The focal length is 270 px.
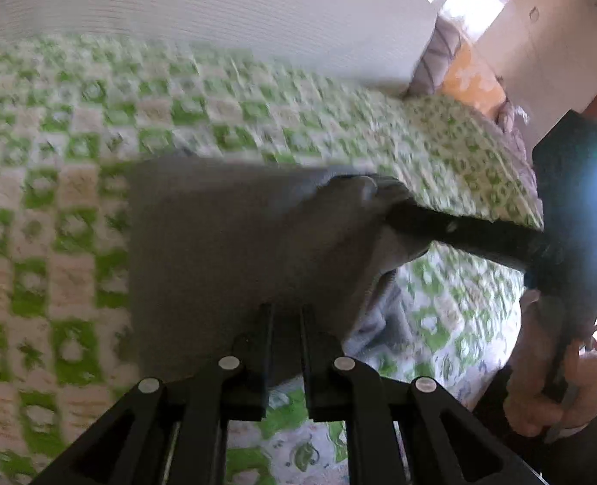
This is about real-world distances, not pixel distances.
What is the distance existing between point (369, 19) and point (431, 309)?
560mm

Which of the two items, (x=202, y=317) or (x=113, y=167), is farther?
(x=113, y=167)

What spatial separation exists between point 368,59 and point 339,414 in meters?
0.652

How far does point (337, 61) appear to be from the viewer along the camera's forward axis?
468 mm

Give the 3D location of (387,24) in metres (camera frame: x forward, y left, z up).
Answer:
(0.421, -0.208, 0.488)

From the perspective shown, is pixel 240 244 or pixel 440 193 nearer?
pixel 240 244

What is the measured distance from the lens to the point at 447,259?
0.280m

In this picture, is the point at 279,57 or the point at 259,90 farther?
the point at 279,57

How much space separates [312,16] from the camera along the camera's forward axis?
359 mm

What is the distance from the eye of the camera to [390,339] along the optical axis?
188 mm

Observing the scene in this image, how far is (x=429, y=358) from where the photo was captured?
199mm

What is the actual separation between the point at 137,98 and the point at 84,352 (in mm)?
251

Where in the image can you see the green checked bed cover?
(30,218)

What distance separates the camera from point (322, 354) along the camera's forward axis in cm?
8.4

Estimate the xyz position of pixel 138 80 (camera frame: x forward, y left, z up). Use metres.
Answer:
(0.226, 0.186, 0.192)

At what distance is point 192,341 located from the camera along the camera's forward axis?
0.127 metres

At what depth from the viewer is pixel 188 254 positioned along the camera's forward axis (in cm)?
14.4

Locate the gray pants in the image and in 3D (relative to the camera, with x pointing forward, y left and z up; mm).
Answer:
(219, 245), at (149, 46, -2)
